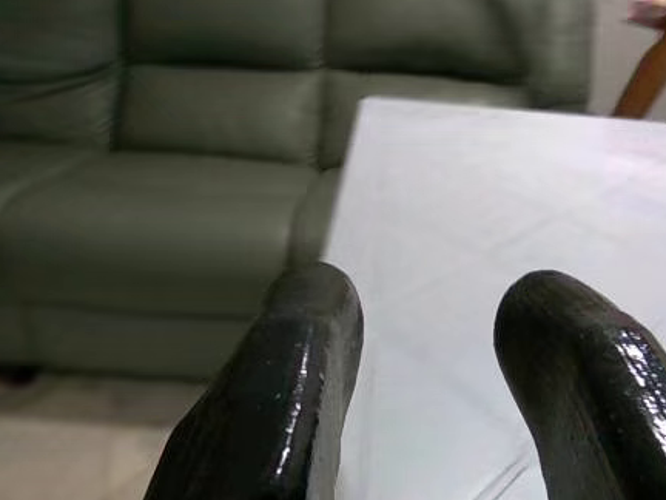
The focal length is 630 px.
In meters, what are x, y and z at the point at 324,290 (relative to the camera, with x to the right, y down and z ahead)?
(-0.001, 0.006, 0.089)

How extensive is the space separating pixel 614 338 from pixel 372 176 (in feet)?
1.574

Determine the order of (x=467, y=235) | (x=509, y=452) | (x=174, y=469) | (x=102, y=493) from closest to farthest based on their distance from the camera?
(x=174, y=469) < (x=509, y=452) < (x=467, y=235) < (x=102, y=493)

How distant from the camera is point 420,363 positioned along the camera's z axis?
11.69 inches

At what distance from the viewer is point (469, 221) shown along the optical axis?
46.4 cm

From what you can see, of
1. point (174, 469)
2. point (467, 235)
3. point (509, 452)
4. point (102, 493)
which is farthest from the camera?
point (102, 493)

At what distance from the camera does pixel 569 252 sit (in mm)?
424

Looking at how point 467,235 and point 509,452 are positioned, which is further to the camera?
point 467,235

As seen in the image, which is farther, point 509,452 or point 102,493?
point 102,493

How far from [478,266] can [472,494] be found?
0.193 m

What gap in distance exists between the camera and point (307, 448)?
6.1 centimetres

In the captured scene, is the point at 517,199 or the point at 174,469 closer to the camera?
the point at 174,469

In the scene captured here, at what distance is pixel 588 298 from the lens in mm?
86

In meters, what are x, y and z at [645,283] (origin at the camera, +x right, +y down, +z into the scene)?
(0.201, 0.022, 0.386)

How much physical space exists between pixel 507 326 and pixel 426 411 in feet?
0.580

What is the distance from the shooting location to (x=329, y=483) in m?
0.072

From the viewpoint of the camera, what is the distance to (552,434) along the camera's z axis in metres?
0.080

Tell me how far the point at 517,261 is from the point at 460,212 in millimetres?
87

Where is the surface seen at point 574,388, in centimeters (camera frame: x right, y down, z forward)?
(2.9, 1.7, 7.3)

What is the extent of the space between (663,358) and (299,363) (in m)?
0.042

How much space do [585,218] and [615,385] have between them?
0.455 m

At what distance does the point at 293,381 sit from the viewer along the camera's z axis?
0.217 ft

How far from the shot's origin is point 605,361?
0.227 feet
